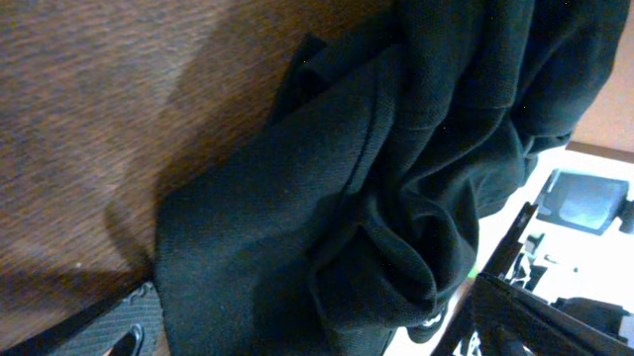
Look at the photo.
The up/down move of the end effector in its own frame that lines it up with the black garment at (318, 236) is 0.4 centimetres up.
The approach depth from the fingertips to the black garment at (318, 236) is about 2.3 centimetres.
